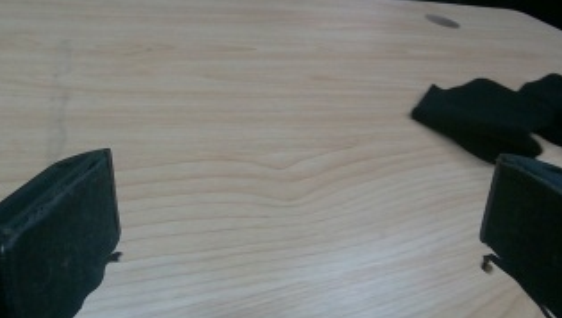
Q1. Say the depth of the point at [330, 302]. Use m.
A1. around 0.166 meters

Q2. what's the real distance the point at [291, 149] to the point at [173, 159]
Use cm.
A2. around 7.3 centimeters

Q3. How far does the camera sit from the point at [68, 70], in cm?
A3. around 26.4 centimeters

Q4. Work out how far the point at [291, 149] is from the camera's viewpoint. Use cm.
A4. around 24.5 centimeters

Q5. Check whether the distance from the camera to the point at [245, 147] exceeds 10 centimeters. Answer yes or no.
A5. yes

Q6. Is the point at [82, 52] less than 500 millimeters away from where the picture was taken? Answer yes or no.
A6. yes

